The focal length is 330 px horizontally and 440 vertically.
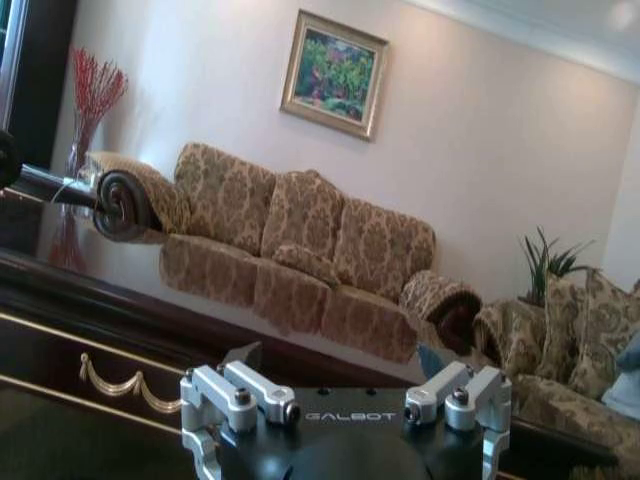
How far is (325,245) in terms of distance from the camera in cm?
247.0

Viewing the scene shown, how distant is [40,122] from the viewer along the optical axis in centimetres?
257.4

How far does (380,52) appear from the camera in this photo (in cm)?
277.2

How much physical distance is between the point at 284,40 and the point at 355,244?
1.462 meters

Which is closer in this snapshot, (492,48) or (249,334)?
(249,334)

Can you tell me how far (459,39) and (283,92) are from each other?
156.8 centimetres

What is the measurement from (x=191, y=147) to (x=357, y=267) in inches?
56.61

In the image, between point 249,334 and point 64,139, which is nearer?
point 249,334

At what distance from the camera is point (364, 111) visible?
9.184ft

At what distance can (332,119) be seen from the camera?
2.796 m

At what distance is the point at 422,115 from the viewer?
282.1 cm

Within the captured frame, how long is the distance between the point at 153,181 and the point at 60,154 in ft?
4.592

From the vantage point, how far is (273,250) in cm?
241.2

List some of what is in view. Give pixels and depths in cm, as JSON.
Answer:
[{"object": "sofa", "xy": [289, 235], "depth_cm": 241.9}]

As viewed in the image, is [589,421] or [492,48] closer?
[589,421]

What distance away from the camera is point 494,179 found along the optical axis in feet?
9.330

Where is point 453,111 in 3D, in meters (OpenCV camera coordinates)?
(1.136, -0.862, 2.827)

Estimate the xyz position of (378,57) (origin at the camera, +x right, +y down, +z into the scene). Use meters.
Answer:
(0.473, -1.190, 2.774)
